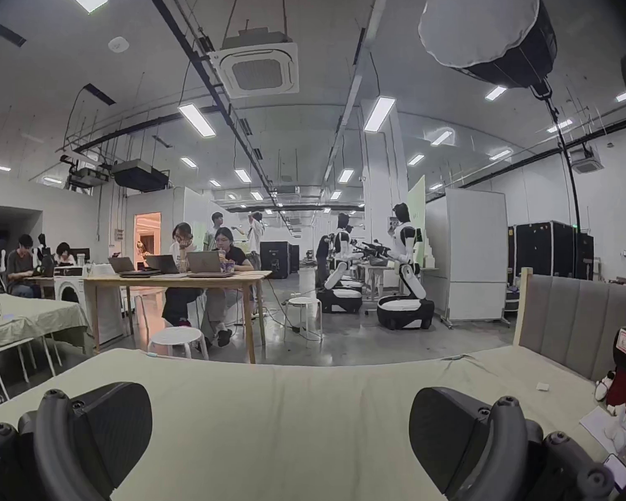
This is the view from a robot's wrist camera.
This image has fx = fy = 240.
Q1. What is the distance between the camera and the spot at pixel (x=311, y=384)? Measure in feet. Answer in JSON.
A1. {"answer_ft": 2.3}

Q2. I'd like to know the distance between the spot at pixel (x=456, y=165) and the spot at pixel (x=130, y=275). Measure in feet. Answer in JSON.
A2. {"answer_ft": 32.6}

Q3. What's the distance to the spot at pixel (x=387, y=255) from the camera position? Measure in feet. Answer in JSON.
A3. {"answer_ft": 8.8}

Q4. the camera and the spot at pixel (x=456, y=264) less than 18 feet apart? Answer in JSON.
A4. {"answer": true}

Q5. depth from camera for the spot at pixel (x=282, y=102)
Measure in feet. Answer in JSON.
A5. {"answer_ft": 18.5}

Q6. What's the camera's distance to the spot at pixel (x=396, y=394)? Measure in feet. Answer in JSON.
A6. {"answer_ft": 2.0}

